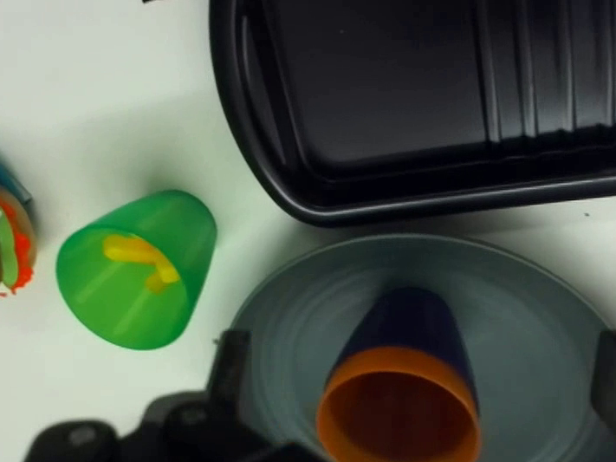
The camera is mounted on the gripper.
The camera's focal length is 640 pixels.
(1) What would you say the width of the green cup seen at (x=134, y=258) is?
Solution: I'd put it at 7.4 cm.
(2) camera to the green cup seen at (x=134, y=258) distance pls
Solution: I'd say 38.5 cm.
